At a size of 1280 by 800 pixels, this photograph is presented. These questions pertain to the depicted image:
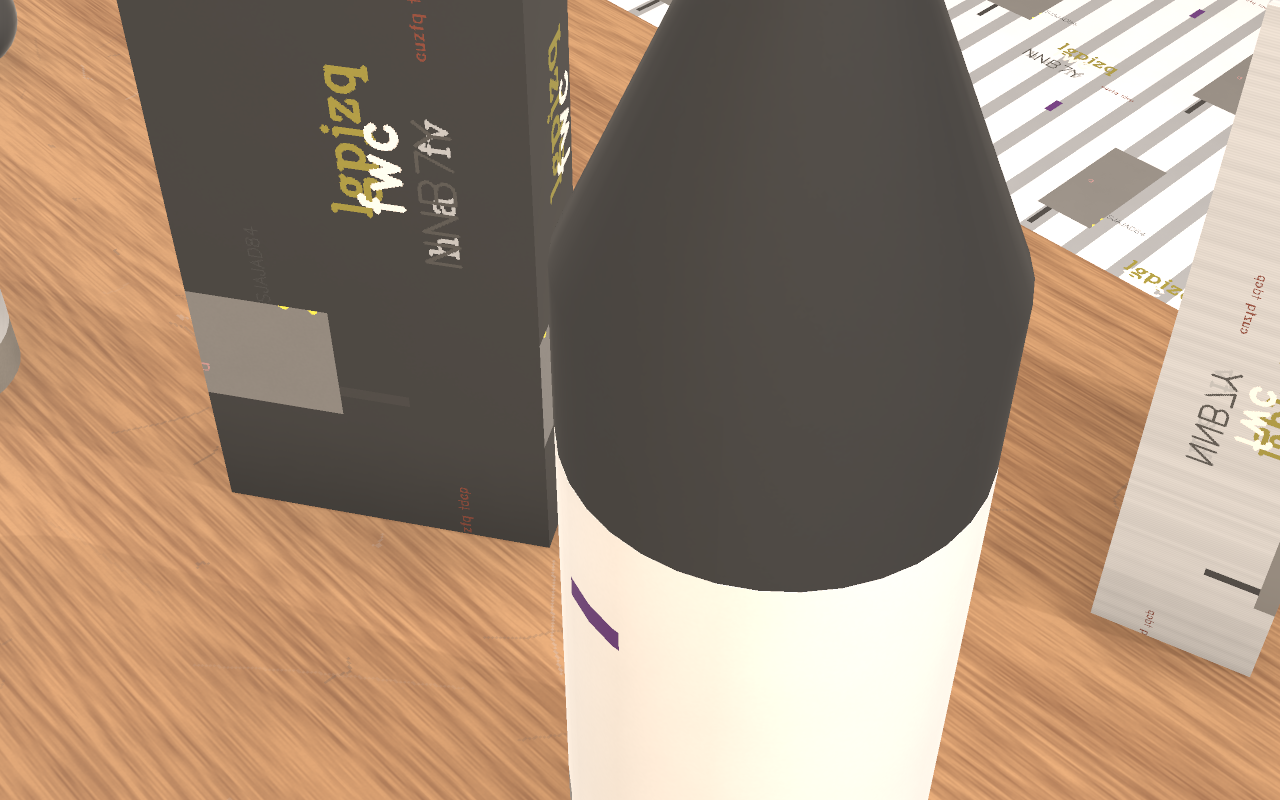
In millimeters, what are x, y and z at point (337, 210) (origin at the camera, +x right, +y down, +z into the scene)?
(-72, -45, 401)

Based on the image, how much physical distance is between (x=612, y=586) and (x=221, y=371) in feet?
0.671

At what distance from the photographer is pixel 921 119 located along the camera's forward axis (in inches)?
8.91

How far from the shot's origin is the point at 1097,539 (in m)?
0.471

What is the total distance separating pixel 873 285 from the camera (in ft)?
0.756

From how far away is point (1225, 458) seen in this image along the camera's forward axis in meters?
0.396

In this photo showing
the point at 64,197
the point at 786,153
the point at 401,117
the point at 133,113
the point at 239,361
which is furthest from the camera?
the point at 133,113

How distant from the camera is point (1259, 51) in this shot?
1.088 feet

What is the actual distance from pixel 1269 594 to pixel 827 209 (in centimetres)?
24.1

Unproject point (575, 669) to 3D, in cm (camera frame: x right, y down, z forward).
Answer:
(-1.2, 5.0, 31.1)

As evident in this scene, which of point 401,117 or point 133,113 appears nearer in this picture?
point 401,117

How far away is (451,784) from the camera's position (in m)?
0.411

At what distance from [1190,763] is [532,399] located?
7.38 inches

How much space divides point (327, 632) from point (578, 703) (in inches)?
5.78

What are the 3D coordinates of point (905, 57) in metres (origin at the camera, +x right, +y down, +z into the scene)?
(0.035, -0.045, 0.222)

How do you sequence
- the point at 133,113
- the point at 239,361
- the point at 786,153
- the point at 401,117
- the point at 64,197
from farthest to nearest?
the point at 133,113 → the point at 64,197 → the point at 239,361 → the point at 401,117 → the point at 786,153

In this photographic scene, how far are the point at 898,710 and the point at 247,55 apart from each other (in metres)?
0.204

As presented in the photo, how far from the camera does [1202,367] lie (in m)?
0.384

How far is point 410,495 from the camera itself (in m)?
0.465

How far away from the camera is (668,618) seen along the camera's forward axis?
0.894 feet

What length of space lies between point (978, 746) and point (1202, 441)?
9.4 centimetres

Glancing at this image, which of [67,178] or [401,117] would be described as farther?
[67,178]
